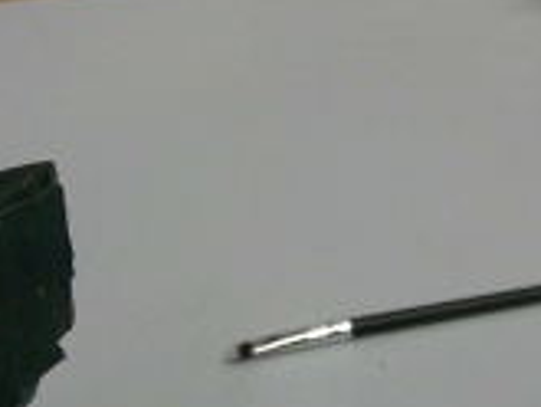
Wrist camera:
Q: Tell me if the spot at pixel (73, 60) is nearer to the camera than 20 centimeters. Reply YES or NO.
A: NO
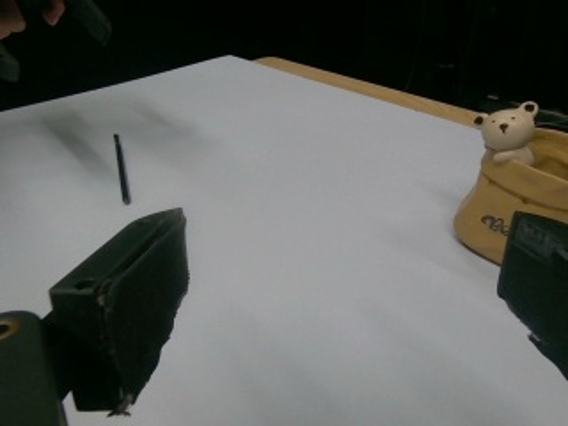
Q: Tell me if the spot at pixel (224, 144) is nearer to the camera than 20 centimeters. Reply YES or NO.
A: NO
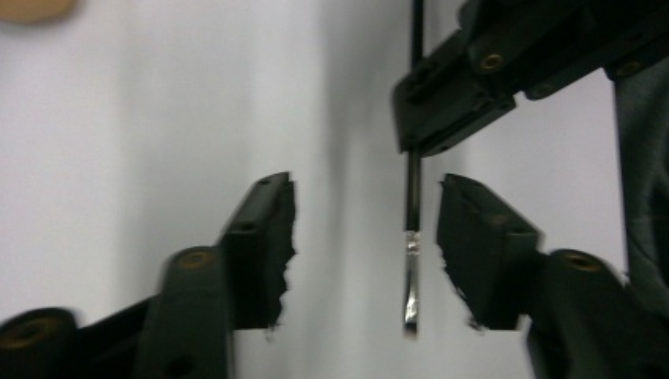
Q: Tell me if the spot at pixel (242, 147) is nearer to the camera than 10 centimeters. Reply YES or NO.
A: NO
